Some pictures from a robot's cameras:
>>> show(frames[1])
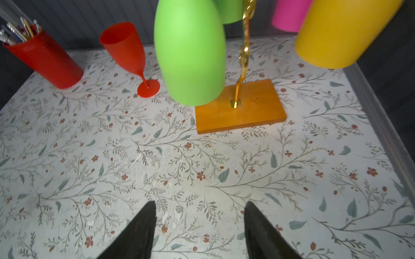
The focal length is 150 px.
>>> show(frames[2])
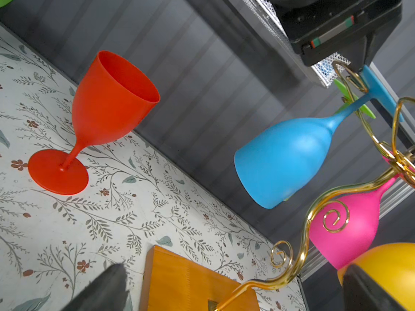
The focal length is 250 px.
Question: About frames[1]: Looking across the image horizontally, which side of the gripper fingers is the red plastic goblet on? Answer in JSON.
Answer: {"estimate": "left"}

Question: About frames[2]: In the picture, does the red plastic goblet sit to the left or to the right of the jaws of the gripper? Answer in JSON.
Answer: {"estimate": "left"}

